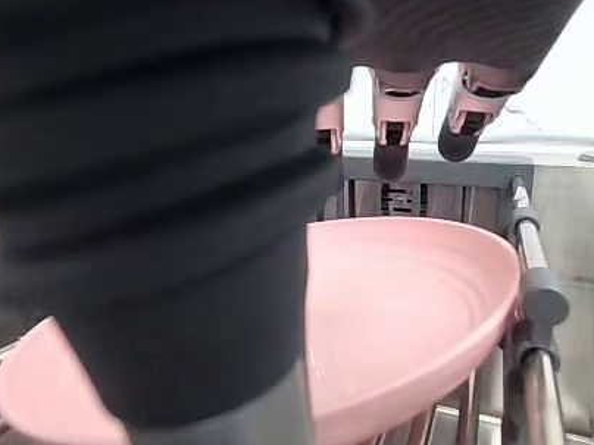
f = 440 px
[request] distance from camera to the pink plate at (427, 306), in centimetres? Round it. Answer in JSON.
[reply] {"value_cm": 22}
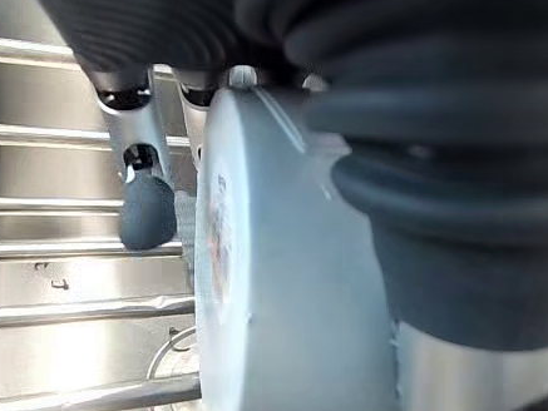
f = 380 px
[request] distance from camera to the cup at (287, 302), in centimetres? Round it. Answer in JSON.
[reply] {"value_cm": 7}
